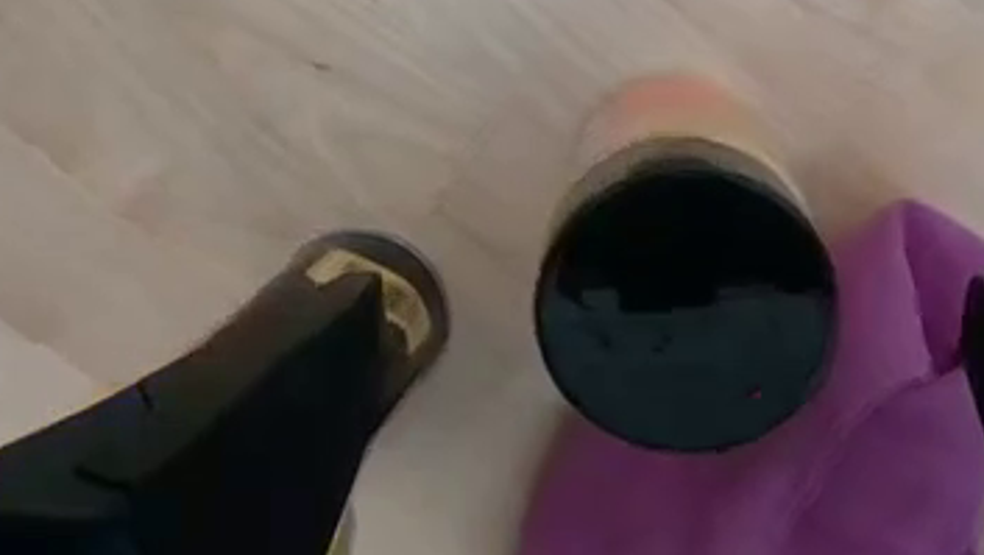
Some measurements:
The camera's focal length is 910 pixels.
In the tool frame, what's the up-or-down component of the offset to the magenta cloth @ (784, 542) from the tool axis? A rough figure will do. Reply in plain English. Looks like 10 cm down.
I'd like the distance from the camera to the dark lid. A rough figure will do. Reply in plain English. Somewhere near 13 cm.
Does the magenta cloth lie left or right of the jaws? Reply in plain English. Easy: right.
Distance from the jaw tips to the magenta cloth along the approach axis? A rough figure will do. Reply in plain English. 6 cm from the fingertips.
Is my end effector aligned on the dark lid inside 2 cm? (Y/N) Y.
